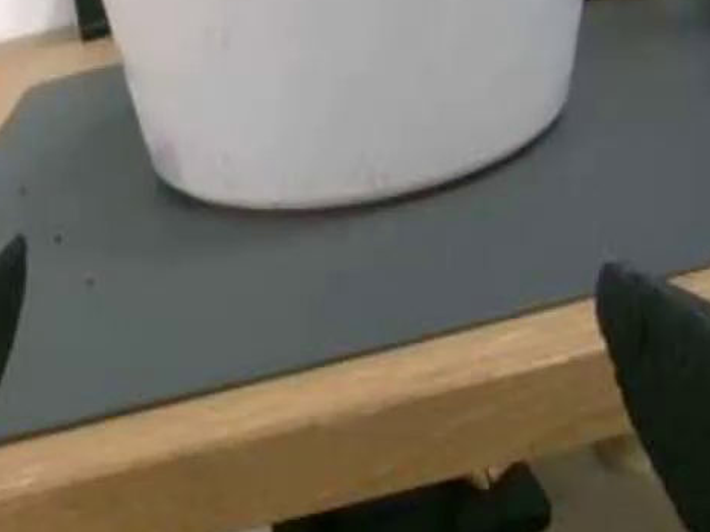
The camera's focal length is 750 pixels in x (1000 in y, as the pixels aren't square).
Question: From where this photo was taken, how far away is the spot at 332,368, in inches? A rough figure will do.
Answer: 9

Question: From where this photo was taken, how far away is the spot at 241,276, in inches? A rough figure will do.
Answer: 10

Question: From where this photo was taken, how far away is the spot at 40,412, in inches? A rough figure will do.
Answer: 8

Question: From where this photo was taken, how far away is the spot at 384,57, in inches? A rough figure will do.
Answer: 10

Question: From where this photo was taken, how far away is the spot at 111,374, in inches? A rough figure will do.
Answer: 9

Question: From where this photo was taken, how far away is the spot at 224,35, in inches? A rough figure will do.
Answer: 10

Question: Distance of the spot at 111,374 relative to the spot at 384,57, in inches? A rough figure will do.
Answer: 5

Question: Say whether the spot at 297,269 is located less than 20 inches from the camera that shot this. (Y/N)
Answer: Y

